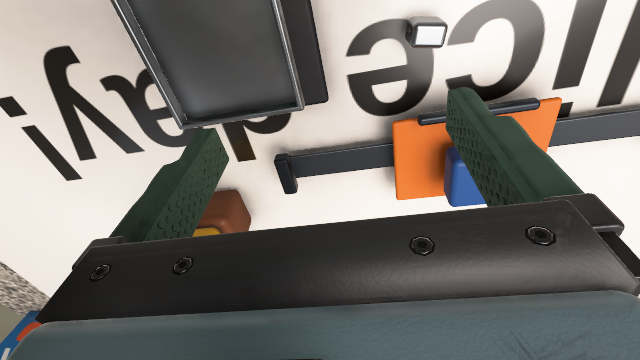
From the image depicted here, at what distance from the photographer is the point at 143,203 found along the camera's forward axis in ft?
0.36

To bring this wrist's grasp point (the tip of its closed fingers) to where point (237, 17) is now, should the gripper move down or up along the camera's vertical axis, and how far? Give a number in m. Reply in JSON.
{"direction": "up", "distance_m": 0.079}

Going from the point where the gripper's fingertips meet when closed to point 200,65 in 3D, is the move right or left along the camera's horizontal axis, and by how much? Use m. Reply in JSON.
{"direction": "left", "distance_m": 0.089}

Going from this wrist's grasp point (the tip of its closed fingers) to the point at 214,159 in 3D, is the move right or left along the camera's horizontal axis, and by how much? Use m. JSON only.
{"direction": "left", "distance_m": 0.055}

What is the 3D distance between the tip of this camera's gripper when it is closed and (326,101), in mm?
120

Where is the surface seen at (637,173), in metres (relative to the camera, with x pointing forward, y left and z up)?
(0.309, -0.320, 0.007)

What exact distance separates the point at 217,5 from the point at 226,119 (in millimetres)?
75

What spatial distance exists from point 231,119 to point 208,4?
2.97 inches

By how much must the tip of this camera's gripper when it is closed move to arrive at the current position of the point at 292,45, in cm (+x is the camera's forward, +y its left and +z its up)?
(8.4, 2.5, 7.7)

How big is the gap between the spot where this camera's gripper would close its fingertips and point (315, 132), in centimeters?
15.1

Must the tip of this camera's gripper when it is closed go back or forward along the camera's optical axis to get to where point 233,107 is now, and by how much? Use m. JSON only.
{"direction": "forward", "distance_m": 0.087}

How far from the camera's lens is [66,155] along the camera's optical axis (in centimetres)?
33.4

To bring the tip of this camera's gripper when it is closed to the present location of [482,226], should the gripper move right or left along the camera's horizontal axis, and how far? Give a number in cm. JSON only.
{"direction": "right", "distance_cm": 2.8}

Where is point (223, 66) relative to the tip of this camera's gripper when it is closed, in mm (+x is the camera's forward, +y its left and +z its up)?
(67, 72, 55)

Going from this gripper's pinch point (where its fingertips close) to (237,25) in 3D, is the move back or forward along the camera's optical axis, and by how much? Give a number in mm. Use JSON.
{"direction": "forward", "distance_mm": 50}

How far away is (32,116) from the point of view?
30.5cm

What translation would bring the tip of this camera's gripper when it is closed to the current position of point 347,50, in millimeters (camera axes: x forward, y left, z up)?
(100, -18, 80)

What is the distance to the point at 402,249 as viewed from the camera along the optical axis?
0.06 metres

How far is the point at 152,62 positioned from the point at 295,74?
0.324 ft

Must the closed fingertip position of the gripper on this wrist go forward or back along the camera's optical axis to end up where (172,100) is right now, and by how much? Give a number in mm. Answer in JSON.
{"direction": "forward", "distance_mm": 78}
